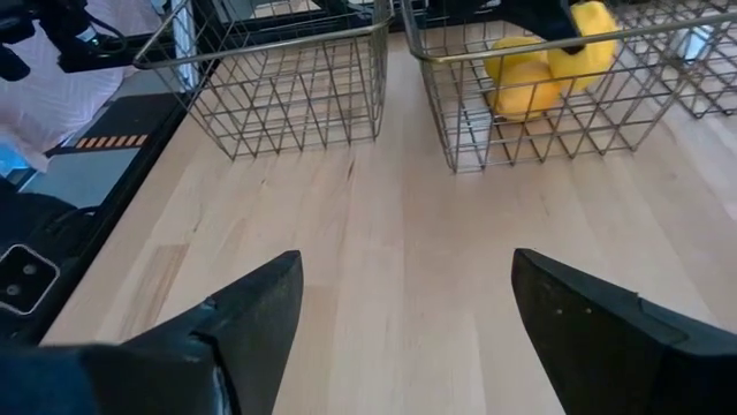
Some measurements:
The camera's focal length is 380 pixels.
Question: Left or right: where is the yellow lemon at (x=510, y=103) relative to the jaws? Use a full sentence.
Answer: For alignment with the yellow lemon at (x=510, y=103), the direction of travel is right.

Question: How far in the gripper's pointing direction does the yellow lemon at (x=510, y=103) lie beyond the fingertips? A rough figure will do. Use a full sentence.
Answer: Along the tool axis, the yellow lemon at (x=510, y=103) sits beyond the tool tip by 27 centimetres.

